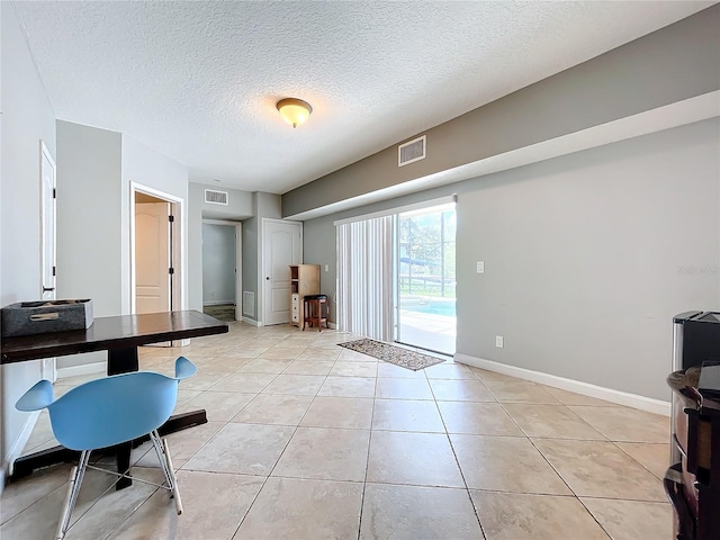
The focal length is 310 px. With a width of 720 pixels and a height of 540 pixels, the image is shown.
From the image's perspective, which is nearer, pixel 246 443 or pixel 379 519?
pixel 379 519

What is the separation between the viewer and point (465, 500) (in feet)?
5.05

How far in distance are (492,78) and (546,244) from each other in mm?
1577

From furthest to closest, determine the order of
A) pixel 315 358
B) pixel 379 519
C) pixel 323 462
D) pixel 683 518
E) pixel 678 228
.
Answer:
pixel 315 358, pixel 678 228, pixel 323 462, pixel 379 519, pixel 683 518

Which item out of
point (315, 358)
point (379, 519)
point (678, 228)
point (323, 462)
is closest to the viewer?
point (379, 519)

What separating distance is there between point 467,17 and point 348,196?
9.56 feet

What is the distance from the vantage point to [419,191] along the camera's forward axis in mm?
4129

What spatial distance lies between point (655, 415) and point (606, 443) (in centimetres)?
74

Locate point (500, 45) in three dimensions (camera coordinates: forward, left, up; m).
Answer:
(2.01, -0.92, 1.48)

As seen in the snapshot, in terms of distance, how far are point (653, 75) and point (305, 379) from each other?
3.59 metres

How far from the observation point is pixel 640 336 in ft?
8.05

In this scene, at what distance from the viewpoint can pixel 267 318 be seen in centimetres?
610

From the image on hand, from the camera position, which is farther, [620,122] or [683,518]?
[620,122]

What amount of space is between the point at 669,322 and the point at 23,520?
4.07 m

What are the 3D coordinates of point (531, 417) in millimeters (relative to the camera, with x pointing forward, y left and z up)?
(2348, -1315, -1134)

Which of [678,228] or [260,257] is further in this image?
[260,257]

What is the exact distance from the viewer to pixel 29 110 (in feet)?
6.88

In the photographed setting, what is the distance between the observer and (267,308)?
610cm

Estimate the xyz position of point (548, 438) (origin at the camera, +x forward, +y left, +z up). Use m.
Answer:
(2.07, -1.28, -1.14)

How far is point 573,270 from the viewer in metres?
2.80

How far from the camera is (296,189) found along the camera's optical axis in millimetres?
5844

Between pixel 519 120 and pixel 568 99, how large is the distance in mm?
360

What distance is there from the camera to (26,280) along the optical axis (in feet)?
6.75
